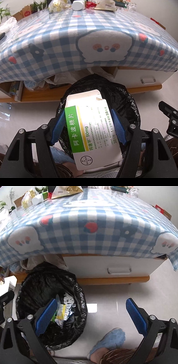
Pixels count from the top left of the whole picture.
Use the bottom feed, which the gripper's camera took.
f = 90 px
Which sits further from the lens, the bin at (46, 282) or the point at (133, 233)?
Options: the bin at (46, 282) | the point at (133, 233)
the bin at (46, 282)

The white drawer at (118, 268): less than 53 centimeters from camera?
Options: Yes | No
Yes

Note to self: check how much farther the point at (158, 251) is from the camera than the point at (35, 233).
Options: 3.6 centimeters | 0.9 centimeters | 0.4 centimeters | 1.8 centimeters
3.6 centimeters

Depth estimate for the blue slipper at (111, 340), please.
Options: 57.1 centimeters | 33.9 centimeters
33.9 centimeters

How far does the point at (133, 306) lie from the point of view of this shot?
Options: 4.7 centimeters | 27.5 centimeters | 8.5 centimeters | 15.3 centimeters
8.5 centimeters

